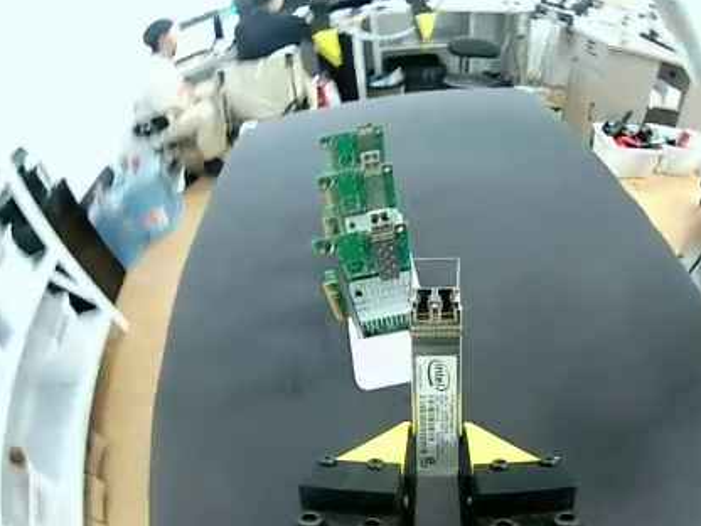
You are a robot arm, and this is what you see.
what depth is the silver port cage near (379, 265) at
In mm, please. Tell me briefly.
Estimated at 246 millimetres.
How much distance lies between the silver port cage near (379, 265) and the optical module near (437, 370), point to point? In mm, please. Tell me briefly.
It comes to 147 millimetres.
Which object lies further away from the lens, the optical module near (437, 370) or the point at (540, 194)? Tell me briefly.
My answer is the point at (540, 194).
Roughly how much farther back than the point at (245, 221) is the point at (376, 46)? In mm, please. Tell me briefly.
That's about 1762 millimetres.
